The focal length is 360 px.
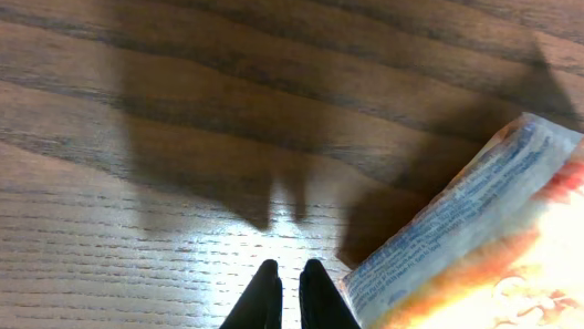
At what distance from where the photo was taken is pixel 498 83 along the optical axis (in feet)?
0.333

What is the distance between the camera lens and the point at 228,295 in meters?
0.115

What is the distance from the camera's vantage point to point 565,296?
8.6 centimetres

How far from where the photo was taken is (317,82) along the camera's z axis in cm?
9.5

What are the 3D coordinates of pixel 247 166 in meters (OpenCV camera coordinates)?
(-0.013, 0.001, 0.101)

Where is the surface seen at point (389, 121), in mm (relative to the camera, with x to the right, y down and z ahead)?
(28, -12, 101)

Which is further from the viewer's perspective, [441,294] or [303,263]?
[303,263]

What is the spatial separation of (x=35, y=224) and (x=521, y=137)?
13.3 cm

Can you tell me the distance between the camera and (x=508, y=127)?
0.101 metres

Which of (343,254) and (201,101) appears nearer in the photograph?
(201,101)

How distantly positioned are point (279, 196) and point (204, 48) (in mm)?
46

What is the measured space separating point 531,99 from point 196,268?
11.2 cm

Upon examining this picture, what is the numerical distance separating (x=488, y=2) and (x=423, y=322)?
0.274 feet

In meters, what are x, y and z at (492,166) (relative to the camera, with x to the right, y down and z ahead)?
(0.053, 0.001, 0.095)

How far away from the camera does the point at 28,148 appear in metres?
0.091

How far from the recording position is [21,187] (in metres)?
0.095

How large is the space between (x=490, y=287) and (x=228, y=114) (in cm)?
7.6

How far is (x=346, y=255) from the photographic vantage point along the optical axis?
0.379 feet

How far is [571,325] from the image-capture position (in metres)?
0.090

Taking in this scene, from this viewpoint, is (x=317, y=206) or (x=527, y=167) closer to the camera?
(x=527, y=167)

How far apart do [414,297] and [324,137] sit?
4.6cm
